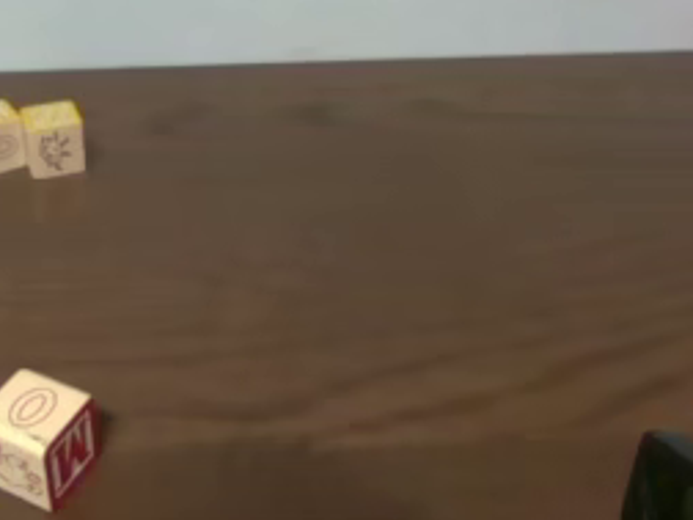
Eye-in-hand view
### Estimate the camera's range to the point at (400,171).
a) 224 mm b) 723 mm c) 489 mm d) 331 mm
c

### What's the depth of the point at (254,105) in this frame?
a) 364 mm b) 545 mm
b

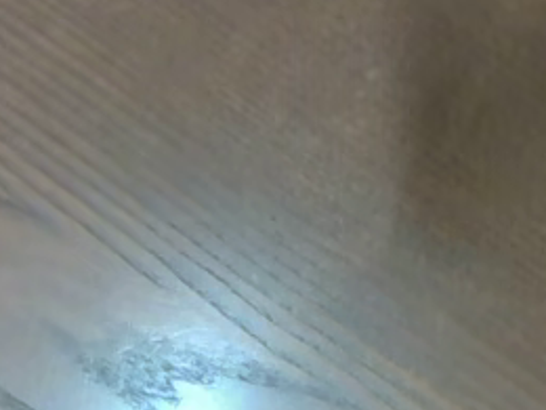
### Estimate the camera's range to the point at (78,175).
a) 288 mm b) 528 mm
a

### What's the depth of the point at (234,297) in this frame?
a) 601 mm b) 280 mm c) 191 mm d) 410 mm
b

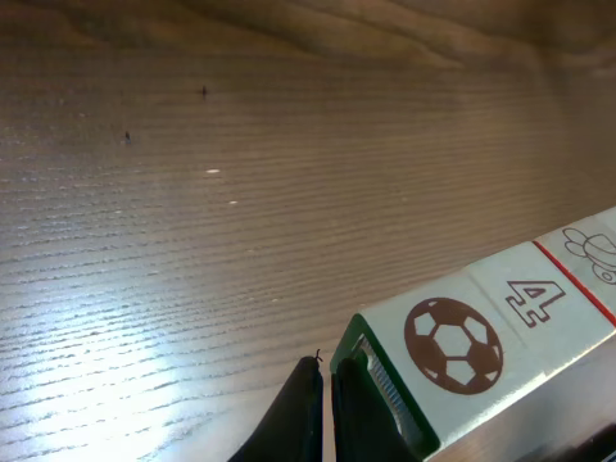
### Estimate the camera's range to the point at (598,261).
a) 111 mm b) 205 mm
a

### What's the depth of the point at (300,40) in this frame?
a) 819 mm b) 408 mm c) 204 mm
c

